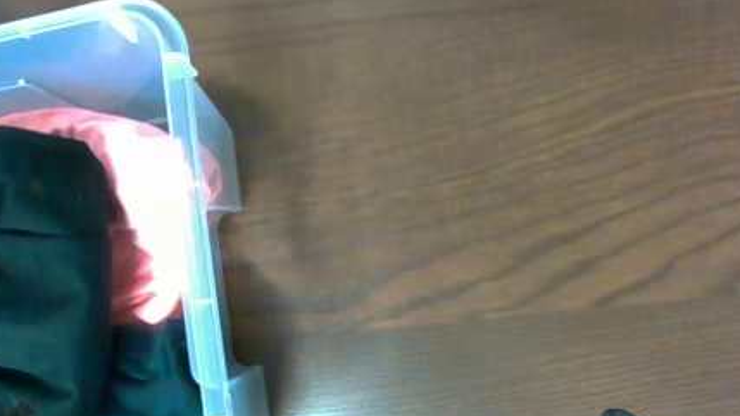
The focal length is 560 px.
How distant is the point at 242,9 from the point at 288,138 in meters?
0.095

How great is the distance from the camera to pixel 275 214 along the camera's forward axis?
36.8 cm

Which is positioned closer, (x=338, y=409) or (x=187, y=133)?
(x=187, y=133)

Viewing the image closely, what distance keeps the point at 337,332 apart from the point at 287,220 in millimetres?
80

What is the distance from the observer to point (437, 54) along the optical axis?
372mm

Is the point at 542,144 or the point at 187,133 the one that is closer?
the point at 187,133

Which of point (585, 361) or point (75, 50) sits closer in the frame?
point (75, 50)

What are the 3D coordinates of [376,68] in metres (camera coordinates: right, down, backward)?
(0.003, -0.090, -0.373)

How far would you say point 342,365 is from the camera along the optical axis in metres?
0.357

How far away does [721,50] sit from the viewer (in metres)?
0.363

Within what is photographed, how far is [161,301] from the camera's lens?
11.60 inches

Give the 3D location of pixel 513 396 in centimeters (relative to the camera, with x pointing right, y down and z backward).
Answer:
(8.8, 11.7, -35.1)

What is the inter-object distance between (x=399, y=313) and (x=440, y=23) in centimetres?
18.8

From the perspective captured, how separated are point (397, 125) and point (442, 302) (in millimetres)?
117

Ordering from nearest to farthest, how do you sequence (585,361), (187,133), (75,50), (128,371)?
(187,133) < (75,50) < (128,371) < (585,361)

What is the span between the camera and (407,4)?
14.78 inches

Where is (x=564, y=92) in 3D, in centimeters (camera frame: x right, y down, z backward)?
(12.0, -7.1, -36.6)

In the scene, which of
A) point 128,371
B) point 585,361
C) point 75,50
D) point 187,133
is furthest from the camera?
point 585,361

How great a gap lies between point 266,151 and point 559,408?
247 millimetres

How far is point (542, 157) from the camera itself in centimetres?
36.3

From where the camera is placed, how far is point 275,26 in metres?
0.379

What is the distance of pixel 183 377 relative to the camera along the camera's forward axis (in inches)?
11.20

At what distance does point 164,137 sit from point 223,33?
0.112 meters
